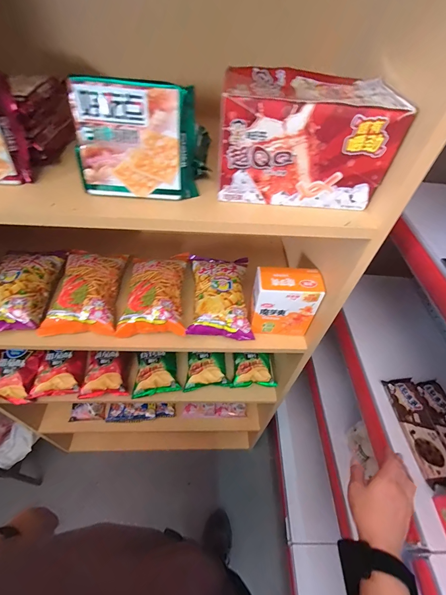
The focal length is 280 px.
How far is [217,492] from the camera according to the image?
1.266 m

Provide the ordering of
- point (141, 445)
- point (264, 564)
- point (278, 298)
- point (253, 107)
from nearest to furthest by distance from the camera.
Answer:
point (253, 107) → point (278, 298) → point (264, 564) → point (141, 445)

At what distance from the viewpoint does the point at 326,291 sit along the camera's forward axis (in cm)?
51.8

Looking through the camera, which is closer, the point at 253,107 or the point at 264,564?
the point at 253,107

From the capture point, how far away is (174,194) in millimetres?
369

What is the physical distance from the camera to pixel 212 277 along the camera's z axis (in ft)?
2.030

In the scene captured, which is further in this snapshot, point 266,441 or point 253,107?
point 266,441

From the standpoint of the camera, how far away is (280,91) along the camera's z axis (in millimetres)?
337

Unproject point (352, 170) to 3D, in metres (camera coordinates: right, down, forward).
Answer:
(0.161, -0.158, 0.349)

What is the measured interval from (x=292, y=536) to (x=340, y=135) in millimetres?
1277

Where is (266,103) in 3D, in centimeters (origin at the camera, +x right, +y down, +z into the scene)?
(4.7, -20.8, 30.1)

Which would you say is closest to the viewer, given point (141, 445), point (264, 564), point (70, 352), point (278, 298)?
point (278, 298)

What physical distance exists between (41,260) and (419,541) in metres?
0.920

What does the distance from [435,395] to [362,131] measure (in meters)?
0.629

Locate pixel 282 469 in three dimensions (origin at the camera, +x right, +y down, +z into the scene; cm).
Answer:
(25.3, 73.3, 119.3)

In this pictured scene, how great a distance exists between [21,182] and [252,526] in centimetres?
136.3

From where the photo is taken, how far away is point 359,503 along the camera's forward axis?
0.395 meters

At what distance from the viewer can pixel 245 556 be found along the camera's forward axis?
3.498 ft

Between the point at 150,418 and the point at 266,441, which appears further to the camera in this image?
the point at 266,441

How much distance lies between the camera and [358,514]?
1.263ft

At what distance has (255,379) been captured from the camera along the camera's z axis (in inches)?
33.03

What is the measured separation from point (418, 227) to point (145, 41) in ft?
2.716

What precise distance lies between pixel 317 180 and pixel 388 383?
54.2 centimetres
